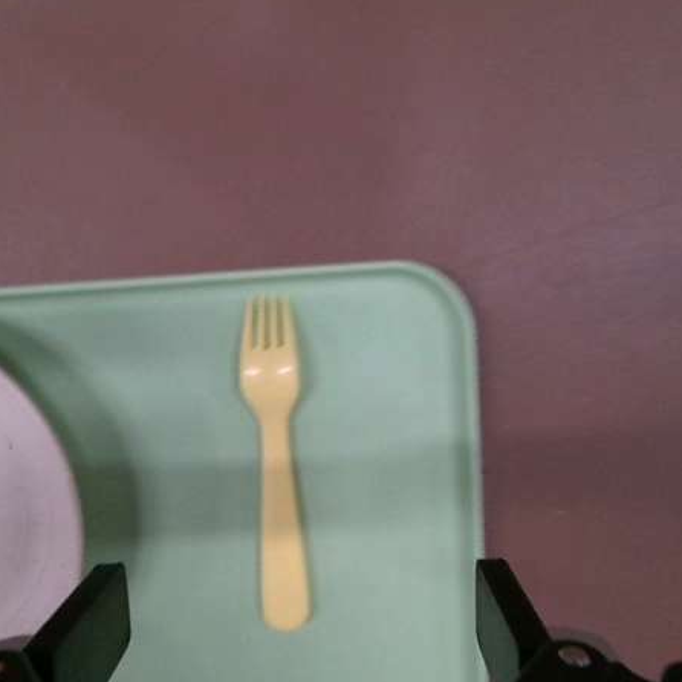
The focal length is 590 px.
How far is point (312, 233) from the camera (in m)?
0.265
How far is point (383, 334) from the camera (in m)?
0.266
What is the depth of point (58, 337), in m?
0.269
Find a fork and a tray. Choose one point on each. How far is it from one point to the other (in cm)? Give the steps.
Fork: pixel (268, 344), depth ~ 26.6 cm
Tray: pixel (126, 363), depth ~ 27.0 cm
Gap across the image ~ 6.6 cm
Depth gap = 27.0 - 26.6 = 0.4 cm
Total distance = sqrt(gap across the image**2 + depth gap**2) = sqrt(6.6**2 + 0.4**2) = 6.6 cm
